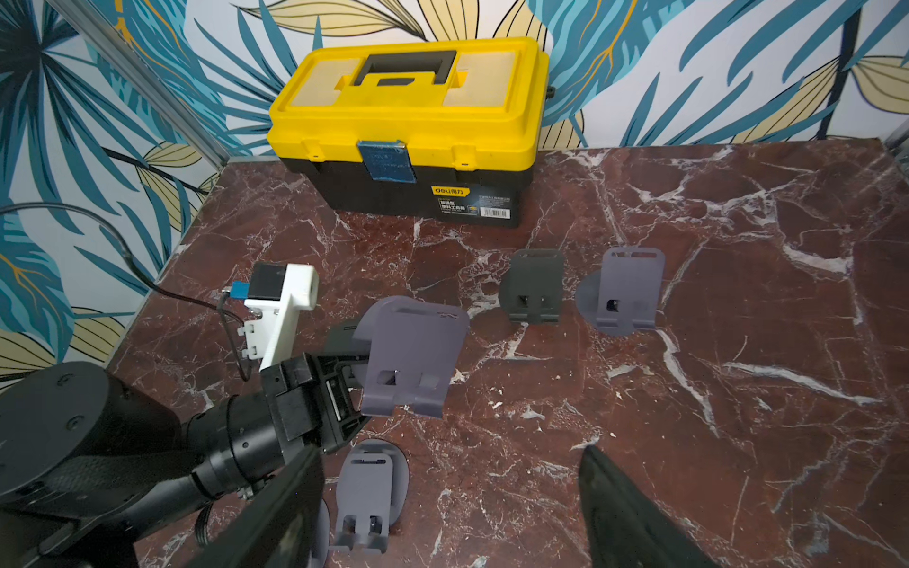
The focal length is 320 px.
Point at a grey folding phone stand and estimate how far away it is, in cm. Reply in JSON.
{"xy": [617, 297], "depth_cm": 35.1}
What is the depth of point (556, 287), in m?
0.37
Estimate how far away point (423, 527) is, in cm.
33.6
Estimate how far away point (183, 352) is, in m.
0.49
